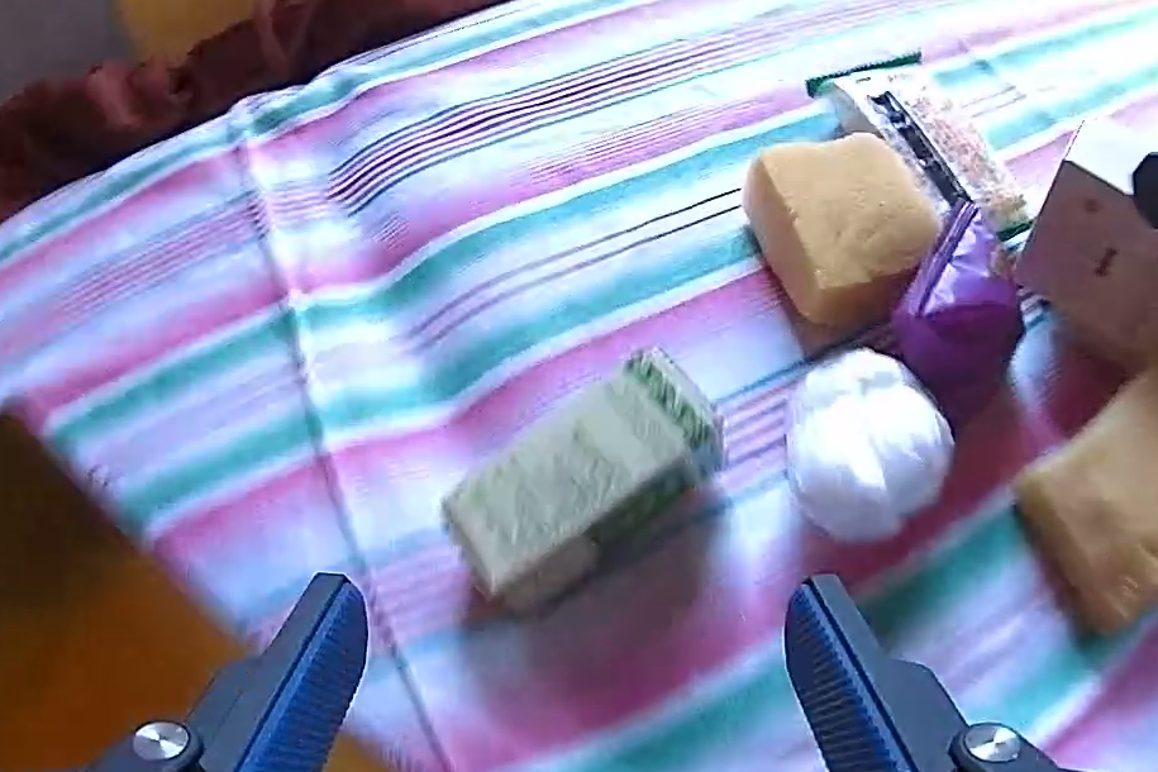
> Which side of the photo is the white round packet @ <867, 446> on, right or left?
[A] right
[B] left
A
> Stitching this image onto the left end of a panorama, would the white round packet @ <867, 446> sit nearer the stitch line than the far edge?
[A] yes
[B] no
A
